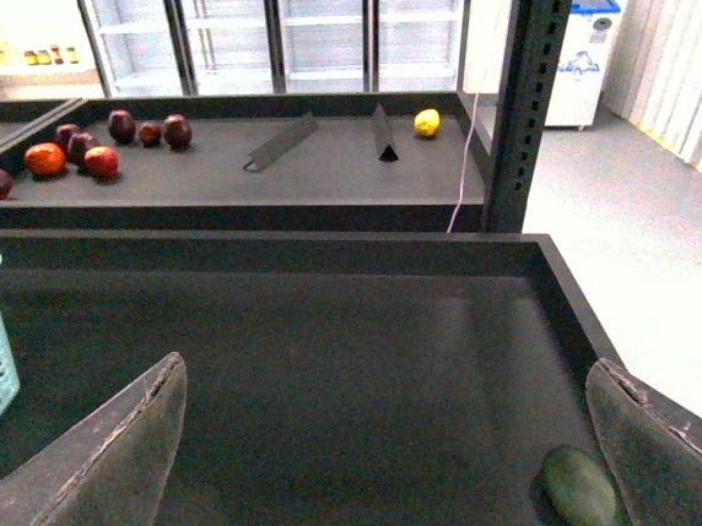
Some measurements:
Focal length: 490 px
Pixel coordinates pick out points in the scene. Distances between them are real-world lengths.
est. distance pixel (136, 136) to pixel (547, 5): 120.8 cm
pixel (441, 329) depth from viewpoint: 71.0 cm
green oval fruit (x, y): (586, 495)
